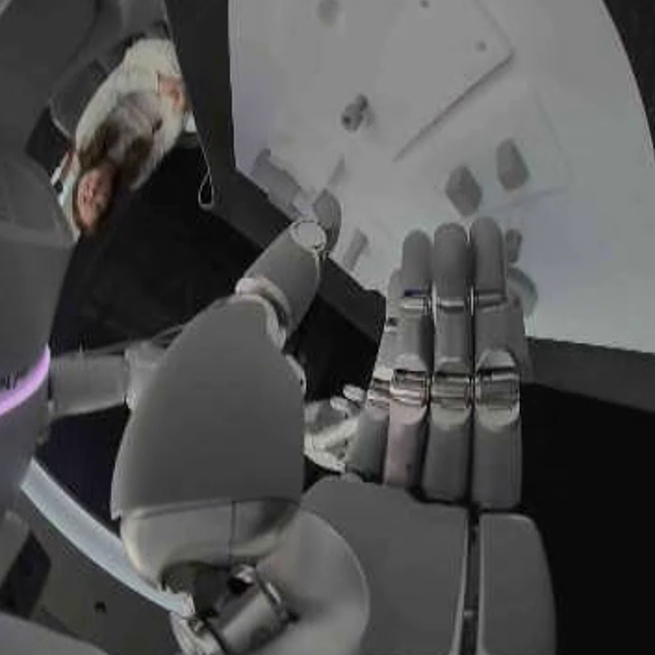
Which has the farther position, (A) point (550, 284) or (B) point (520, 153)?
(A) point (550, 284)

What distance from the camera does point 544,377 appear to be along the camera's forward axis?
273 millimetres

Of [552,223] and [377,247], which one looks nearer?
[552,223]

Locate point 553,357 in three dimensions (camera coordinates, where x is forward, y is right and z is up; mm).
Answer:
(224, 269, -27)

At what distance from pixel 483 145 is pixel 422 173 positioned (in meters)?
0.055

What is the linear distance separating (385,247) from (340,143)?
117 mm

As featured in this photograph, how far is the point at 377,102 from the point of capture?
5.35 inches

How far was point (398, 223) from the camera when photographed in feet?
0.766

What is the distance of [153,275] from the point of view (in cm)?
94.2

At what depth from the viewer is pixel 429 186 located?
170 millimetres

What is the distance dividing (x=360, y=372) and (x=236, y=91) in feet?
4.546

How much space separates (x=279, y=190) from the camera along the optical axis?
0.257 meters

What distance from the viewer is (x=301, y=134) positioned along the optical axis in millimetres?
198

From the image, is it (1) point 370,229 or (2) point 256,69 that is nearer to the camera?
(2) point 256,69

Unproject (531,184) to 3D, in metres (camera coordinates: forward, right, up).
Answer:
(0.108, 0.118, 0.068)

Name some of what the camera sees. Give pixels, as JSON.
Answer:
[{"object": "board", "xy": [440, 21]}]

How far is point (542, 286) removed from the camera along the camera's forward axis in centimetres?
16.1

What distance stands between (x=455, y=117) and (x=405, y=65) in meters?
0.036
